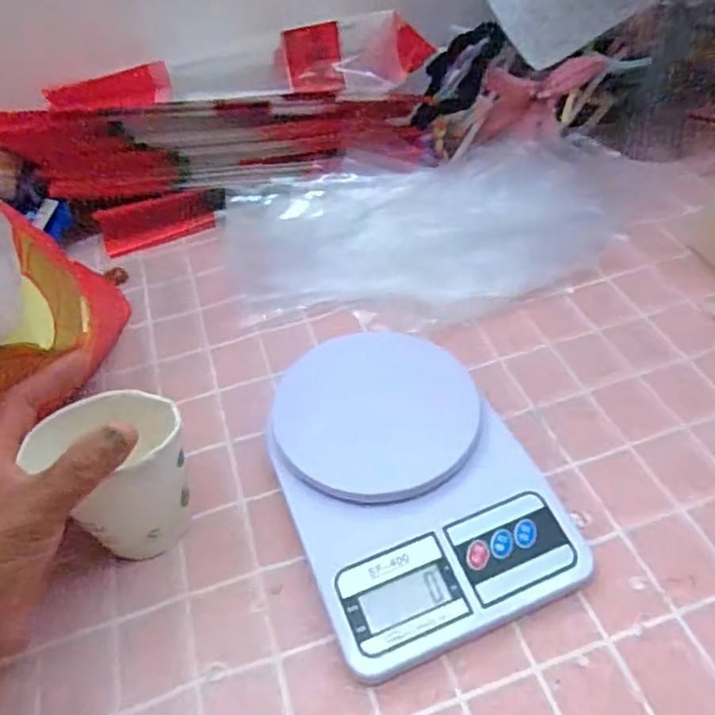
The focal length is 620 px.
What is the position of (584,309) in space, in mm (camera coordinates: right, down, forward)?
(174, -37, 477)

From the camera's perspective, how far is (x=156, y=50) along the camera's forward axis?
0.720 meters

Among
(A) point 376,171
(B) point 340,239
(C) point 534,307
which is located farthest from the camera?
(A) point 376,171

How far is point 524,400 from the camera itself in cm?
41.9

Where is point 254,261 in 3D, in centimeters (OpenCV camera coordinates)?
(-9.0, -8.5, 54.8)

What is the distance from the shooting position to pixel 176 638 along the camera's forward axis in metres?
0.325

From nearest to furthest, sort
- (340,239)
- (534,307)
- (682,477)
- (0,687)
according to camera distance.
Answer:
1. (0,687)
2. (682,477)
3. (534,307)
4. (340,239)

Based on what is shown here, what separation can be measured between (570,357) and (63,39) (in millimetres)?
581

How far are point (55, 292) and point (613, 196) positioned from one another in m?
0.436

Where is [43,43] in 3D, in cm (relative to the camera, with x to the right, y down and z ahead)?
(-30.8, -30.8, 60.9)

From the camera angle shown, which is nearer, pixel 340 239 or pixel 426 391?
pixel 426 391

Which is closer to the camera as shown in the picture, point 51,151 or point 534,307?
point 534,307

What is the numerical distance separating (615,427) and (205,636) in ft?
0.904

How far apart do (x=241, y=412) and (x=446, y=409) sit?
148mm

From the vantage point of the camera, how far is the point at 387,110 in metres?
0.606

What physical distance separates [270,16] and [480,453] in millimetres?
654

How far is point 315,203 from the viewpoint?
572 mm

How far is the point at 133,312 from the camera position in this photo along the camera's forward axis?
1.703 ft

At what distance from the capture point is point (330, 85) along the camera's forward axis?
0.530m

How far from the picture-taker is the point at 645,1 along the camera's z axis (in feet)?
1.828

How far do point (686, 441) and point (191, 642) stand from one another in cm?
31.4

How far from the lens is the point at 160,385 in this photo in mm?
461

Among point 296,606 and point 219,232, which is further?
point 219,232
